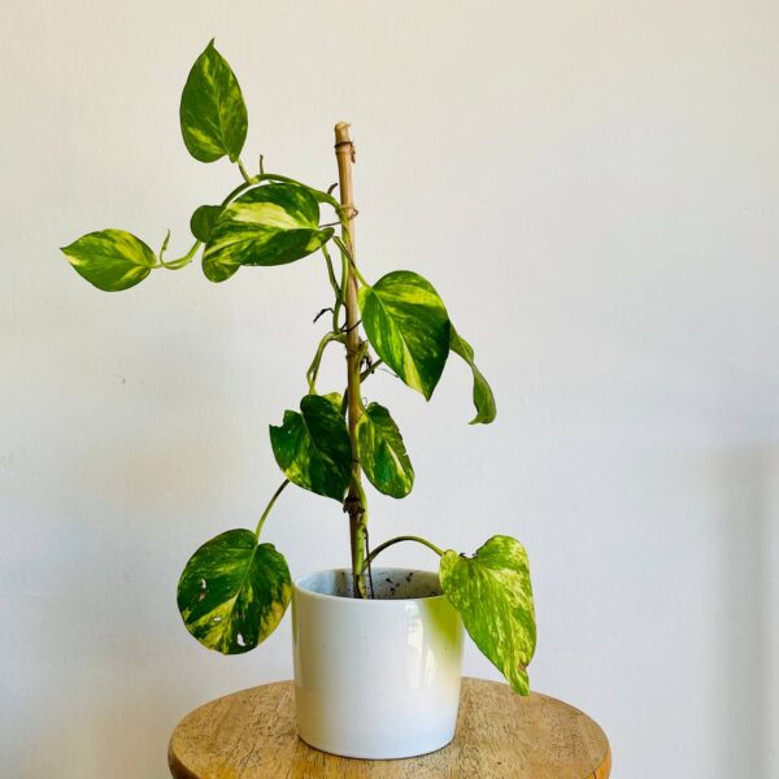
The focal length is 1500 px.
Input: What's the physical length of the green leaf at x=495, y=604? (Unit: metres) Number only.
Output: 0.11
Input: For a two-finger grasp, how wide is the white ceramic pot at x=375, y=664? (Unit: metres) Number only.
Output: 0.13
Input: What's the length of the vector from the white ceramic pot at x=375, y=664 to the potted plant at x=333, y=456? (Unit: metres) Number only.
Output: 0.16
Input: For this image, determine the depth of the green leaf at x=495, y=604. (Unit: metres) Number only.
Output: 1.09
Input: Can u tell how long the potted plant at x=333, y=456 is
(Unit: metres) Number only.
Output: 0.55
